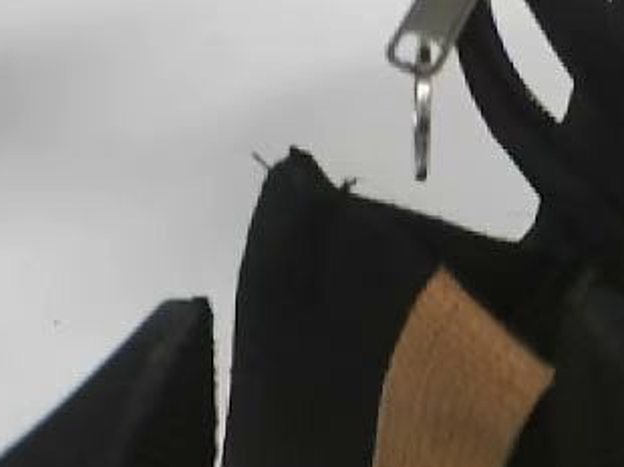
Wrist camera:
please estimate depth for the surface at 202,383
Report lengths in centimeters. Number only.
11.6
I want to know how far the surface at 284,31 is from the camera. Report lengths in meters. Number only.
0.430
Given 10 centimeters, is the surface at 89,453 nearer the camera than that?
Yes
